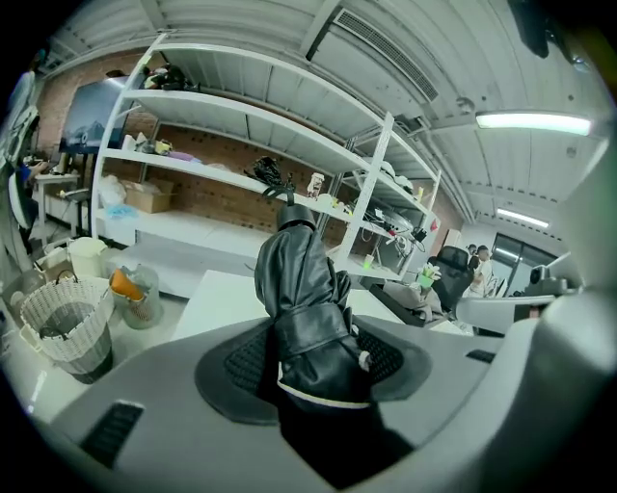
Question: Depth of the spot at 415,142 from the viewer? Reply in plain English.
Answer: The spot at 415,142 has a depth from the camera of 5.0 ft.

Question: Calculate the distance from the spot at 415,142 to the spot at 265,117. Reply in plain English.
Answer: A string stretched from the spot at 415,142 to the spot at 265,117 would measure 6.7 ft.

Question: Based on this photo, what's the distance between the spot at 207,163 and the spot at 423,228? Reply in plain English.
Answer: Measured point to point, the spot at 207,163 and the spot at 423,228 are 7.7 ft apart.

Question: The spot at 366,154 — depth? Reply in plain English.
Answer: The depth at the spot at 366,154 is 4.9 ft.

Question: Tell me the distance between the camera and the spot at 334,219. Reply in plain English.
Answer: The estimated depth of the spot at 334,219 from the camera is 5.6 ft.

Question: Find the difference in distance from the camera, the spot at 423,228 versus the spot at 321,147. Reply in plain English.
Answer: Compared with the spot at 321,147, the spot at 423,228 is farther from the lens by 1.6 ft.

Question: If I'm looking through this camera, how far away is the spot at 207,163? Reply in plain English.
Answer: The camera is separated from the spot at 207,163 by 3.6 ft.

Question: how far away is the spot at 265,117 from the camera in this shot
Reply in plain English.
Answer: The estimated depth of the spot at 265,117 from the camera is 2.1 ft.

